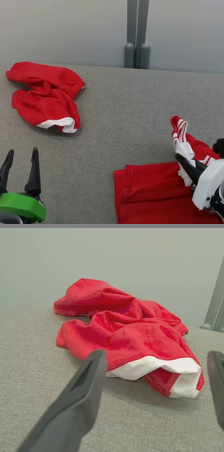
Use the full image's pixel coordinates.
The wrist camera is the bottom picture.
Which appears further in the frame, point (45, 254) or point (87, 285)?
point (45, 254)

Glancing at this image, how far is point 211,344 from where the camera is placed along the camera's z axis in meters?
0.42

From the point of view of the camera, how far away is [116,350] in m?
0.30

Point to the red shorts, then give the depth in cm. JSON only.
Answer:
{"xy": [128, 333], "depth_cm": 30.4}

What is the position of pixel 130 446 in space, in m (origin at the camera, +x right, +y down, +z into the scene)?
(0.019, 0.104, 0.245)

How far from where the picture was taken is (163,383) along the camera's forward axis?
0.886 ft

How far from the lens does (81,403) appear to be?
8.0 cm

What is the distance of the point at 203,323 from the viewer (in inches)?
31.99

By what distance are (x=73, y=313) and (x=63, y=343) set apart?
9.6cm

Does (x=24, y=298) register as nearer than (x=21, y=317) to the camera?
No

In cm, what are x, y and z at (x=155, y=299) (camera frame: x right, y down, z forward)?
(14.1, -13.2, 80.6)

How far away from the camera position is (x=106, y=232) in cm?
74.4

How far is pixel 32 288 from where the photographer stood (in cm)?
87.9

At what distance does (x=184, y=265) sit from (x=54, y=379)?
576 millimetres

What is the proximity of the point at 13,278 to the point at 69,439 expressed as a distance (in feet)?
2.91

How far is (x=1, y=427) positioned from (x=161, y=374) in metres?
0.17

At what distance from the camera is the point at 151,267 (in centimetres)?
76.3
